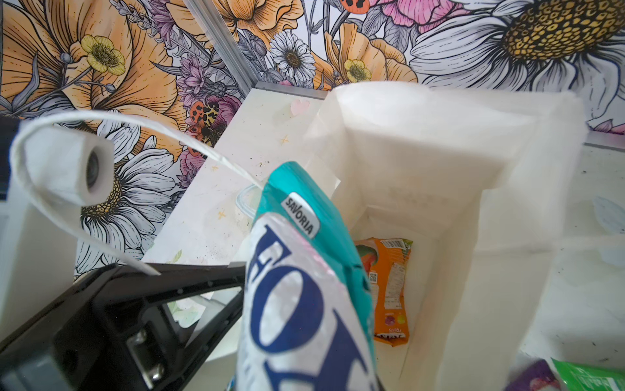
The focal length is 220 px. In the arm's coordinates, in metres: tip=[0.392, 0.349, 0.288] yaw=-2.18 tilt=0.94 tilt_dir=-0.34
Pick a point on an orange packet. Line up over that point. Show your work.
Orange packet: pixel (385, 254)
Spot straight below the gripper: (303, 332)
Error right in the image ≈ 0.039 m
Error up in the image ≈ 0.076 m
Image right, in the arm's axes = (cos(yaw), sin(yaw)) = (cos(-2.18), sin(-2.18)) = (-0.572, -0.820)
Image up, in the arm's axes = (-sin(yaw), cos(yaw)) = (0.820, -0.572)
Move = error right · image right + error up · image up = 0.039 · (-0.572, -0.820) + 0.076 · (0.820, -0.572) = (0.040, -0.075) m
New position = tip + move = (0.392, 0.349) + (0.040, -0.075) = (0.432, 0.274) m
Length of the move = √(0.040² + (-0.075)²) = 0.085 m
Already lined up (within 0.02 m)? 0.085 ≥ 0.02, so no
